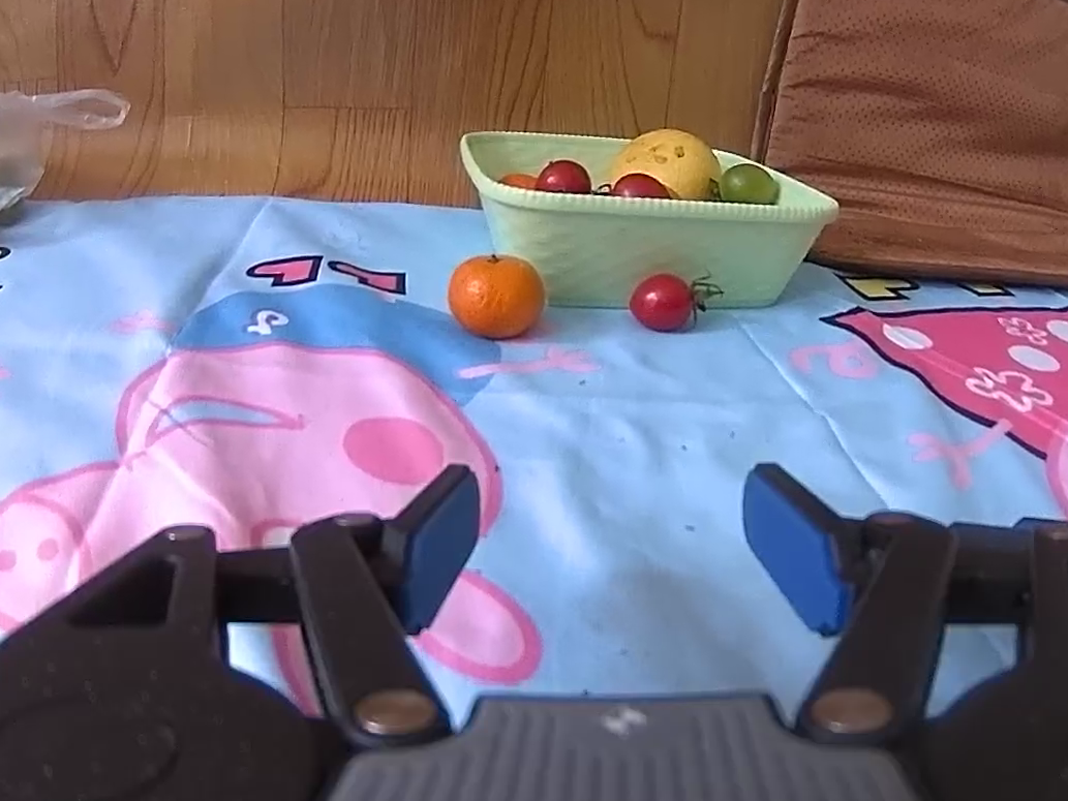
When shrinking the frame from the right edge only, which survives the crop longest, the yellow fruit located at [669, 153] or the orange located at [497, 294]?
the orange
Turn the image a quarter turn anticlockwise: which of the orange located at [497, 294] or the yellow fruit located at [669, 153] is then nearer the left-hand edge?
the yellow fruit
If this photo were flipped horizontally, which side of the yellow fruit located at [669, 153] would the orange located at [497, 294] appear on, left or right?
right
